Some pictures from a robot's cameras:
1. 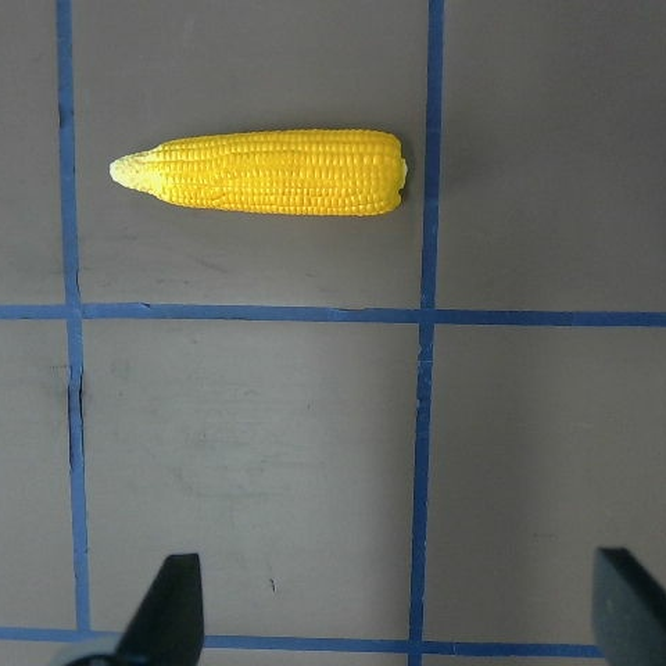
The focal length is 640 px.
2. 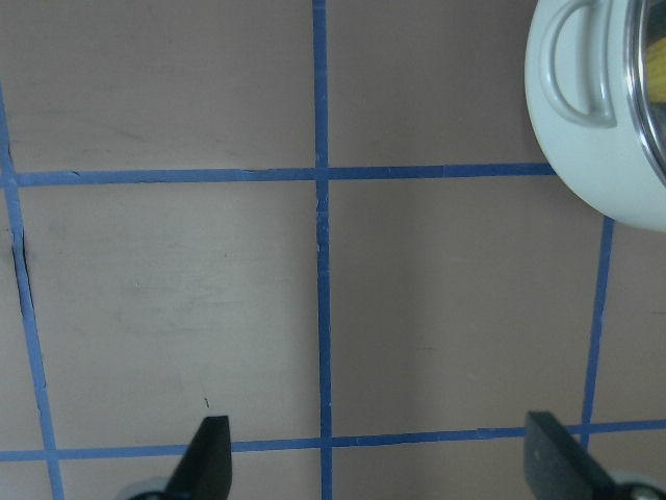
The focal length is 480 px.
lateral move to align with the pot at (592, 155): 145mm to the right
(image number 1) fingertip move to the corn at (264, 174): 58mm to the left, 128mm up and 230mm forward
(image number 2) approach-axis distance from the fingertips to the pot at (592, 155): 145mm
